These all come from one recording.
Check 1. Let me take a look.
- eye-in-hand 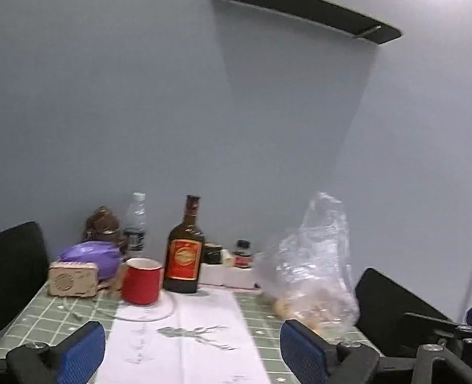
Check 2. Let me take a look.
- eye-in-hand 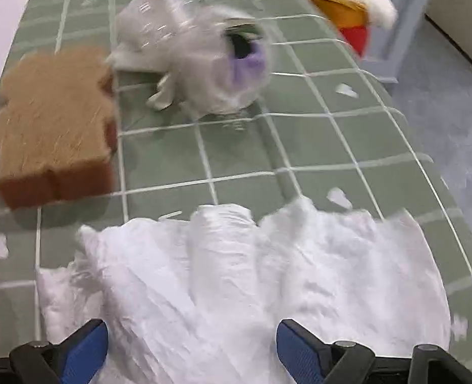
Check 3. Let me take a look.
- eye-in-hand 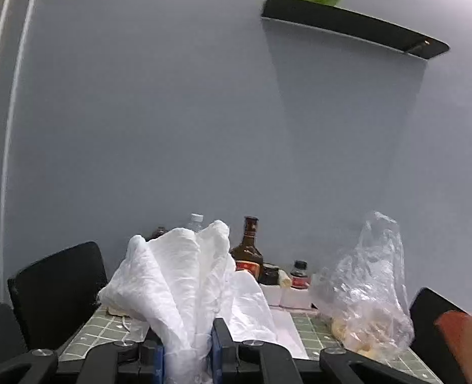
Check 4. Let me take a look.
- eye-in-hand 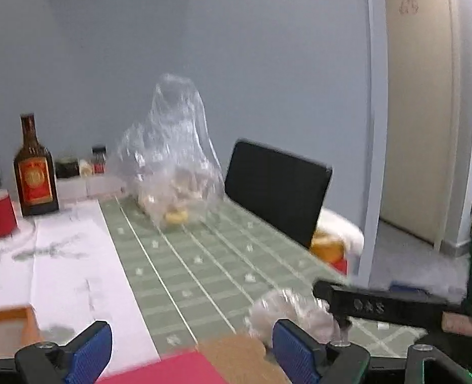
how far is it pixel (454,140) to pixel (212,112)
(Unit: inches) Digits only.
72.2
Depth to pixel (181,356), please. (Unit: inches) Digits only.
8.9
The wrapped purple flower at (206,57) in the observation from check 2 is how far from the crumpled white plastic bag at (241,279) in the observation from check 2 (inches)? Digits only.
4.9
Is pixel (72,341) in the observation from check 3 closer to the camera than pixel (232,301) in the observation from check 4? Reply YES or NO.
NO
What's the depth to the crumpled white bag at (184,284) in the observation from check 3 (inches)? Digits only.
5.6
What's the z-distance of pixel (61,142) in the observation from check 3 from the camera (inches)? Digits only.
41.9
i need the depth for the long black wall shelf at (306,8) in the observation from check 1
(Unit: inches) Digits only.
40.8
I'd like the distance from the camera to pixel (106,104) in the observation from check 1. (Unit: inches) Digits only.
40.2
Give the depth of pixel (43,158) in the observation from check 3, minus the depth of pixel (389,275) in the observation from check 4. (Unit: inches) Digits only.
-38.5
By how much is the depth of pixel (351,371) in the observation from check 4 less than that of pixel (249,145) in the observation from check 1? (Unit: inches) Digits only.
40.7
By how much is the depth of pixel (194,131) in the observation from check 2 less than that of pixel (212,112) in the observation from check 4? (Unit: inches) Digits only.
36.4
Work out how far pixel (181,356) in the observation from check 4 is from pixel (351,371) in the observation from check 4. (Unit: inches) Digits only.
6.6
